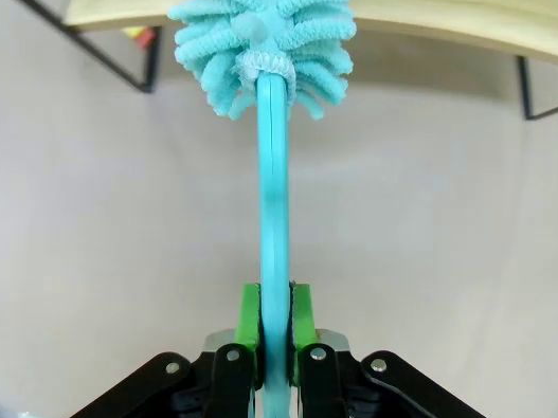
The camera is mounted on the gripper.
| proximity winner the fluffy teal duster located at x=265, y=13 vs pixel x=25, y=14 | The fluffy teal duster located at x=265, y=13. |
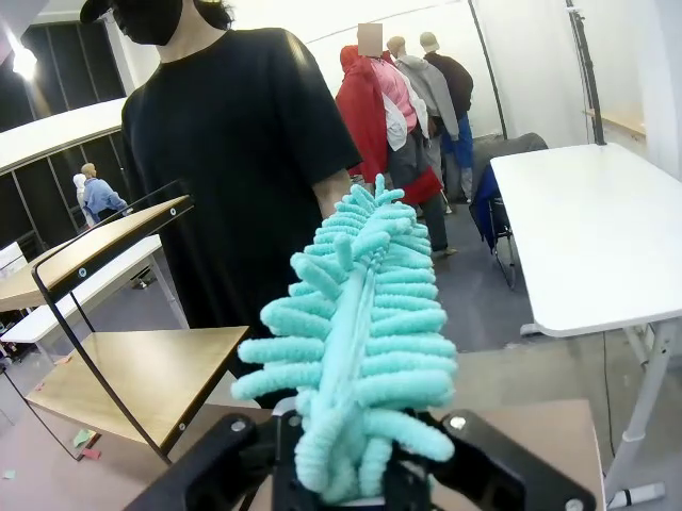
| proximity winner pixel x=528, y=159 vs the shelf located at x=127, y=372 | The shelf located at x=127, y=372. |
